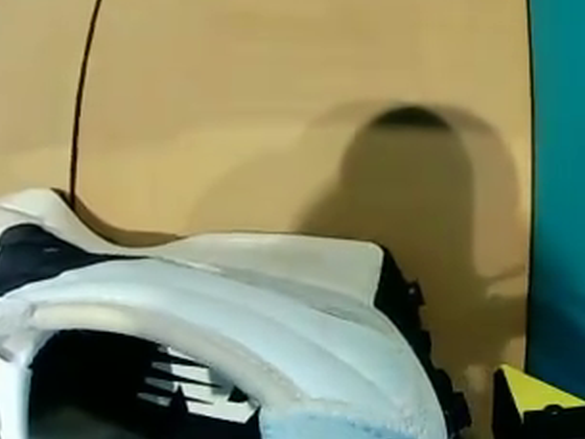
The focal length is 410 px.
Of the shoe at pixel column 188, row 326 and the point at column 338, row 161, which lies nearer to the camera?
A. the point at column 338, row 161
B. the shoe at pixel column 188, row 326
B
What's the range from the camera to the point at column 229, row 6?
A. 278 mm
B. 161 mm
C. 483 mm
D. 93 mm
B
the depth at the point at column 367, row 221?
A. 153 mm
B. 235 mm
A
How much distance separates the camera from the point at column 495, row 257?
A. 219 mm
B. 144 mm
B
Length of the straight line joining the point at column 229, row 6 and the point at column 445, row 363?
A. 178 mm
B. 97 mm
A
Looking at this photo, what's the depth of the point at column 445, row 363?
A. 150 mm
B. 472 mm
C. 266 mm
A
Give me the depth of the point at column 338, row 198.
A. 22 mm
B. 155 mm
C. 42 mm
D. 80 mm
B
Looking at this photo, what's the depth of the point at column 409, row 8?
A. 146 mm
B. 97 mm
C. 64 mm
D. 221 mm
A
